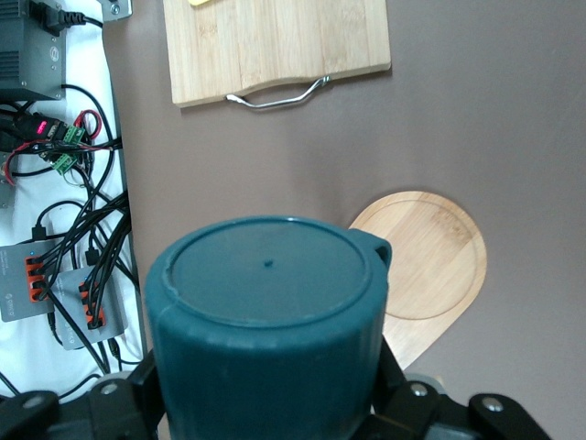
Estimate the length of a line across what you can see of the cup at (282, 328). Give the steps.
Actual span ~ 6.4 cm
Endpoints: (151, 328), (382, 328)
Span in the image = 382 - 151 = 231 px
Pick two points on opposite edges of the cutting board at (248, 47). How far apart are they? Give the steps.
Actual span ~ 23.9 cm
Endpoints: (168, 54), (388, 36)
Span in the image = sqrt((388 - 168)**2 + (54 - 36)**2) = 221 px
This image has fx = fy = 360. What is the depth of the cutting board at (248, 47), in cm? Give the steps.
Depth = focal length * actual span / span in the image = 360 * 23.9 / 221 = 38.9 cm
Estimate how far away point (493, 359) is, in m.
0.35
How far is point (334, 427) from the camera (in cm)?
10.2
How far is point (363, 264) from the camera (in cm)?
11.2
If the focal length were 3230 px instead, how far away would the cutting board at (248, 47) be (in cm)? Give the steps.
Depth = focal length * actual span / span in the image = 3230 * 23.9 / 221 = 349.3 cm
